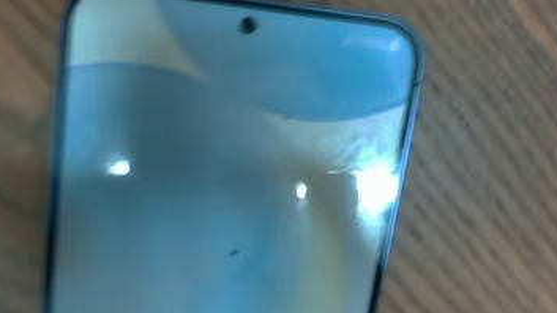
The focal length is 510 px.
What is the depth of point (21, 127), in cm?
11.6
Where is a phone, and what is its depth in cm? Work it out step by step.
Position in the image: (237, 101)
Opposite edges: (49, 222), (386, 262)
Size in the image = sqrt((386 - 49)**2 + (262 - 222)**2) = 339 px
Real size ~ 7.6 cm
Depth = focal length * real size / size in the image = 510 * 7.6 / 339 = 11.4 cm
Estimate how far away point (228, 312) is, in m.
0.116
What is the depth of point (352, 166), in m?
0.111
